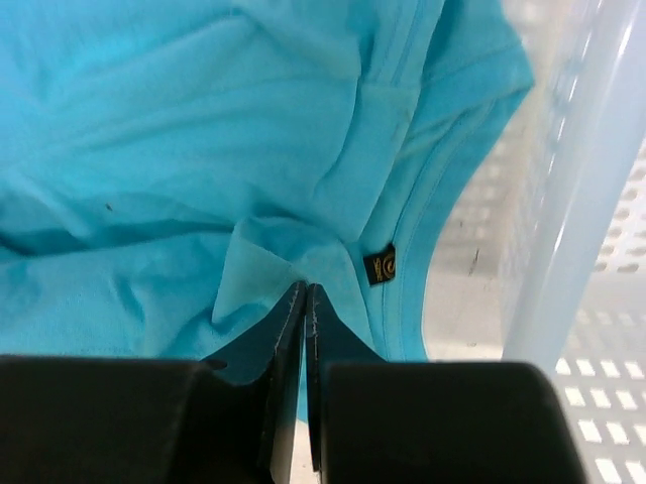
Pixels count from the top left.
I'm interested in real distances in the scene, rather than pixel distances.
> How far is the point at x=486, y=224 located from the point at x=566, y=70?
7.2 centimetres
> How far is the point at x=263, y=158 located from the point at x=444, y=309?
12.6 centimetres
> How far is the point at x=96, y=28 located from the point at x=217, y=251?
10.4 centimetres
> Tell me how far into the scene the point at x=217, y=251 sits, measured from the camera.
19.4 centimetres
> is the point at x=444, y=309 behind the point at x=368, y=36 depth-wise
yes
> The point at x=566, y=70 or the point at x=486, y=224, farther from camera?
the point at x=486, y=224
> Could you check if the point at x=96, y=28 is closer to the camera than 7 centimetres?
no
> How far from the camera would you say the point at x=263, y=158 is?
17.3 centimetres
